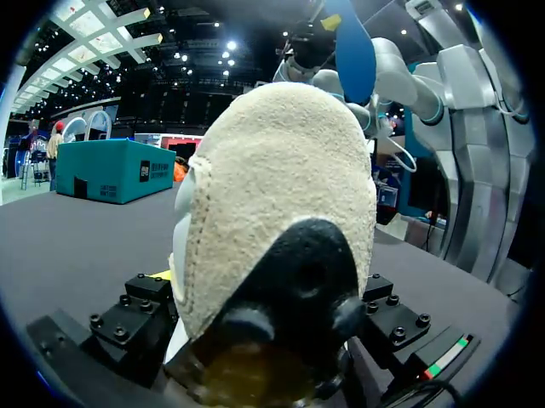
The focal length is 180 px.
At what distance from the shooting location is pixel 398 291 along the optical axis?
0.13 meters

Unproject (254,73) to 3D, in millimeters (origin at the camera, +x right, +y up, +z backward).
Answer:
(-417, 4430, -4971)

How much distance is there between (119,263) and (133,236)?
0.224 feet

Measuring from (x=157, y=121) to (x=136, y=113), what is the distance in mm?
1089

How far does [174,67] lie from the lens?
14.577ft

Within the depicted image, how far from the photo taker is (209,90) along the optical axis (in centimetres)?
527.8

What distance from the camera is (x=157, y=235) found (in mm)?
204

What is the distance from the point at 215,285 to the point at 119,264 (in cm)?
14.7

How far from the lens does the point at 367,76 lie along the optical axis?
0.19 metres

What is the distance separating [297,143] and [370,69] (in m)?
0.27

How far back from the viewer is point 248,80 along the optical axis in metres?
5.17

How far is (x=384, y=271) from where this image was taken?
17.6cm

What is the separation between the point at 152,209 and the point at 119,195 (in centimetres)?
9.2

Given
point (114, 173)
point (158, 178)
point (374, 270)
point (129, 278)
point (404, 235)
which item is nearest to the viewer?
point (129, 278)

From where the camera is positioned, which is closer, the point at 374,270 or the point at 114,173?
the point at 374,270

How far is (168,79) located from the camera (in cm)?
466.6

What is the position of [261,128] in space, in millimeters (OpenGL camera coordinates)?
(-2, 24, -54)

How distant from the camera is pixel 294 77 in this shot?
381mm

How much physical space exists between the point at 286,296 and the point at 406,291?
180 millimetres

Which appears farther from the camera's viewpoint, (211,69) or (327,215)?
(211,69)

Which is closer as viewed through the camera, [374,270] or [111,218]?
[374,270]

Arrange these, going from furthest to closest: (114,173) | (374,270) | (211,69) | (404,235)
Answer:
1. (211,69)
2. (404,235)
3. (114,173)
4. (374,270)

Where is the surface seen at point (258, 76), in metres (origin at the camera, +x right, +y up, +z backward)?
(-0.274, 4.369, -5.055)
